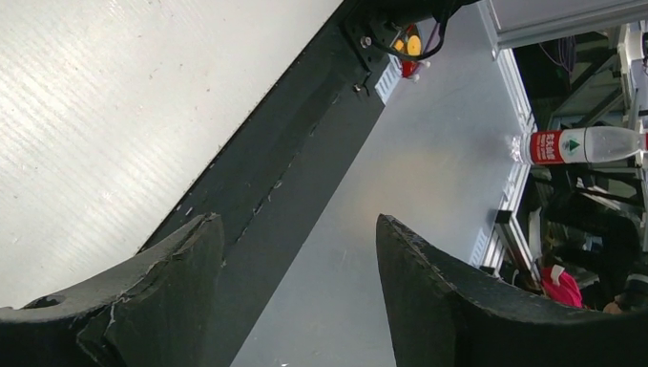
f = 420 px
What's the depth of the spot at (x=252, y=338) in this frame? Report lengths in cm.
36.8 centimetres.
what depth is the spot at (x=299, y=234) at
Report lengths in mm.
410 millimetres.
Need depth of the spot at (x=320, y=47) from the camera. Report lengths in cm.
42.9 centimetres.
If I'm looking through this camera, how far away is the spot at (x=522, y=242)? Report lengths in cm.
81.9 centimetres.
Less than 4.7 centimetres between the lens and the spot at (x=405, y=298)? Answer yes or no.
No.
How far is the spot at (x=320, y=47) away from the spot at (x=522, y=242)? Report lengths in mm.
606 millimetres.
